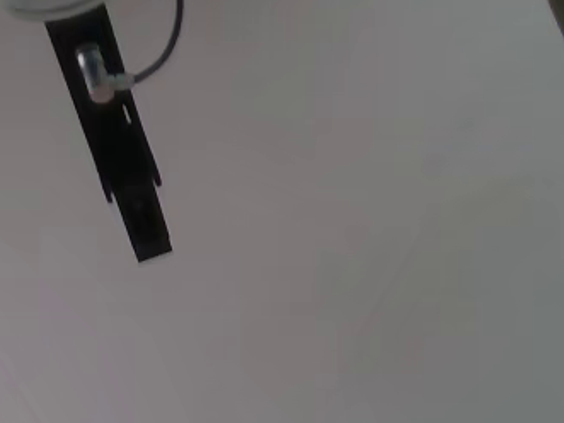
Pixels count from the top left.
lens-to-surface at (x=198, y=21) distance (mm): 567
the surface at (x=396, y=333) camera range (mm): 504
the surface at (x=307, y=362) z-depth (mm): 502
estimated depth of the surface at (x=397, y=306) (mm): 507
